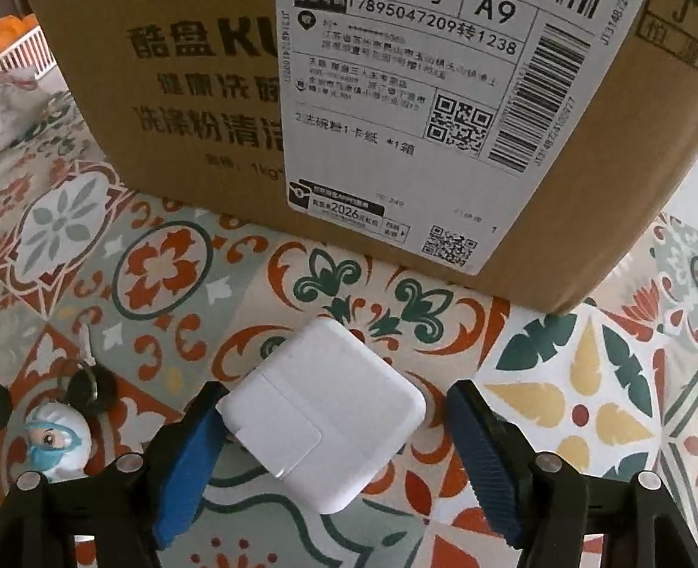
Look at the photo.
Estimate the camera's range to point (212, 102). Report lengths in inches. About 4.2 in
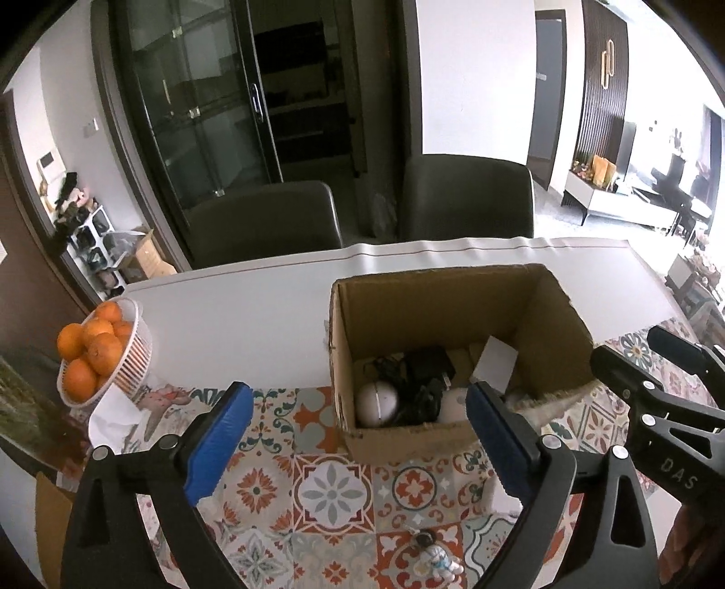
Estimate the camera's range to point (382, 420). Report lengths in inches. About 11.4 in
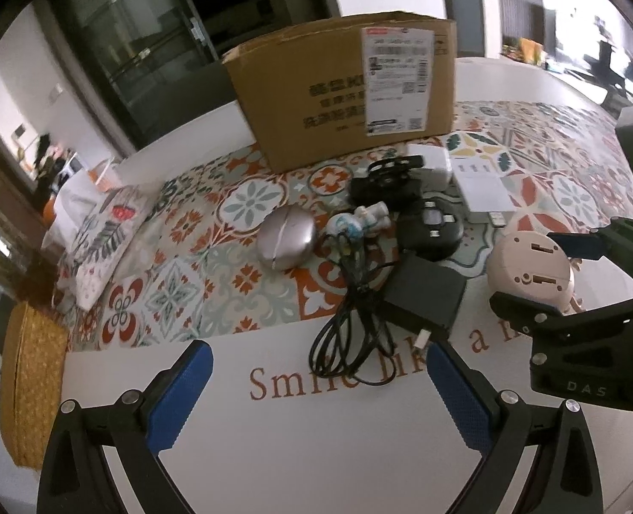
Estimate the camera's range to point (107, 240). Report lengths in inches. About 11.1 in
